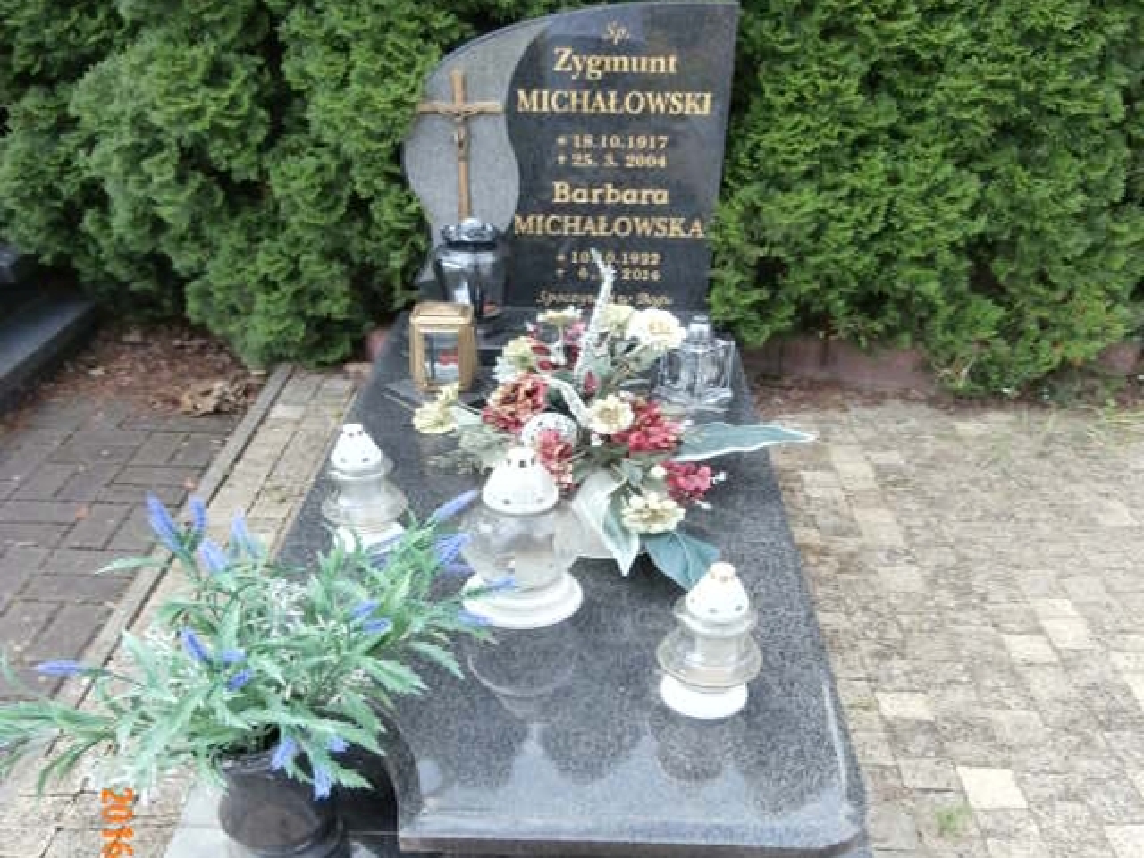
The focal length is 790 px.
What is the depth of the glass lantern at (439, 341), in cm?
206.0
